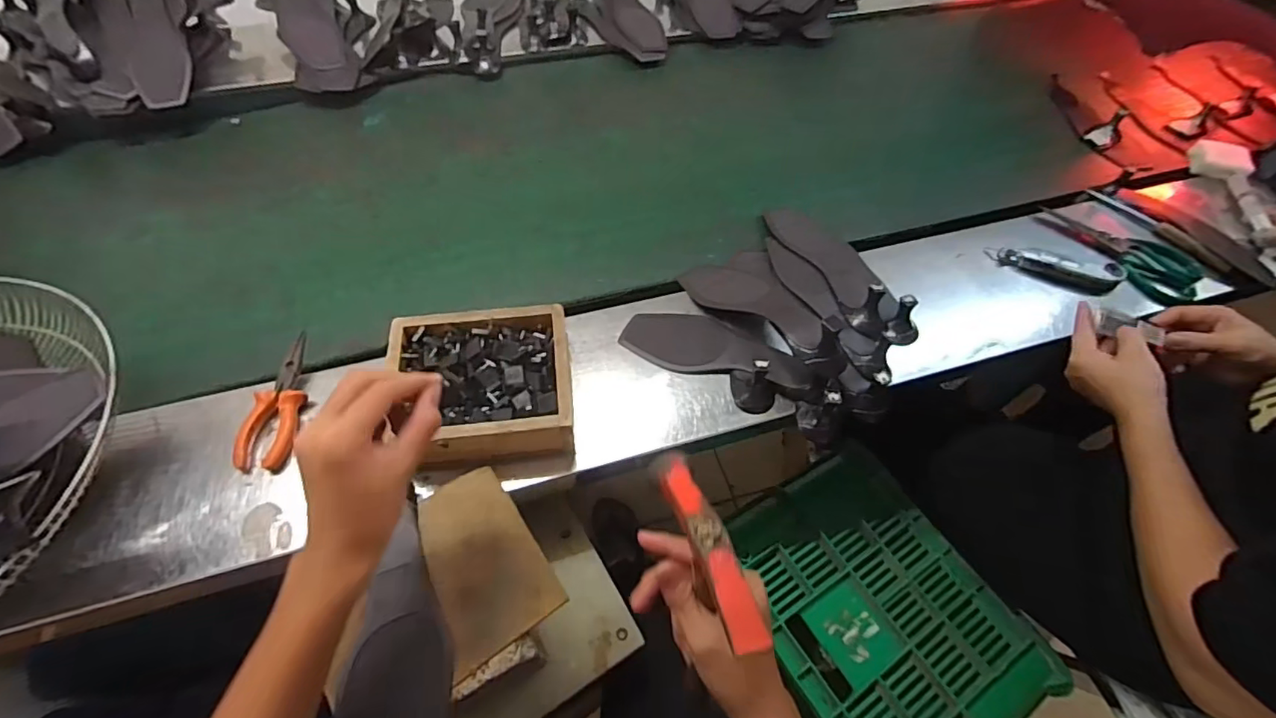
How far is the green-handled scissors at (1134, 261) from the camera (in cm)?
76.5
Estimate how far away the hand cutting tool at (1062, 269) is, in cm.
72.9
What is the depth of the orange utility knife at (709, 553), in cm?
36.1
